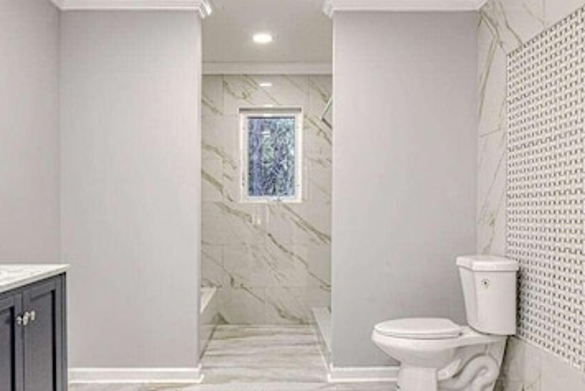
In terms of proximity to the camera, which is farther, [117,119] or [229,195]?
[229,195]

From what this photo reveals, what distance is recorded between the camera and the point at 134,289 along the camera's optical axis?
3519mm

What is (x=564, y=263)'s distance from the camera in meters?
2.59

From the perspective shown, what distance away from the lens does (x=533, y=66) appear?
2.91 meters

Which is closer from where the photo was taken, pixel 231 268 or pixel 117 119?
pixel 117 119

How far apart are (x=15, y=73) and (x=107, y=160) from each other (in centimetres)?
80

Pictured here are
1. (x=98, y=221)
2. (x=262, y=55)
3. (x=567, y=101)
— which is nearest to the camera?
(x=567, y=101)

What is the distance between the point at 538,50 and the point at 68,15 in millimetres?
2616

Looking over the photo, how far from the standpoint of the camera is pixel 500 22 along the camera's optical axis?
3314 mm

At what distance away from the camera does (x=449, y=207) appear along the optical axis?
3.62 m

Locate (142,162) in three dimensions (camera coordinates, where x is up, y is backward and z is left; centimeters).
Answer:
(20, -353, 91)

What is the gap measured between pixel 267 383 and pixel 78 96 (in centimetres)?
207

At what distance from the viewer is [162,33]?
3.54 meters

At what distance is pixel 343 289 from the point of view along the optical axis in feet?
11.7

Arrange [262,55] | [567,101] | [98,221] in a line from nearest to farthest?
[567,101] → [98,221] → [262,55]

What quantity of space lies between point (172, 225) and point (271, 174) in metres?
2.07

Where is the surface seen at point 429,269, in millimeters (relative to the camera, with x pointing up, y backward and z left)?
(-450, -3600, -821)

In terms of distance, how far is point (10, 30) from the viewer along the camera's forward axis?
2.82 metres

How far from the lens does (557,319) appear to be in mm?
2638

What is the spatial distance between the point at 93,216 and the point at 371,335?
181 centimetres

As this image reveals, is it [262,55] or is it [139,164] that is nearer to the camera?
[139,164]

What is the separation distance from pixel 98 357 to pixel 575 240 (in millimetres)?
2682

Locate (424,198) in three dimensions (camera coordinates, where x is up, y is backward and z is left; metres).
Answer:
(-0.02, -3.61, -0.79)
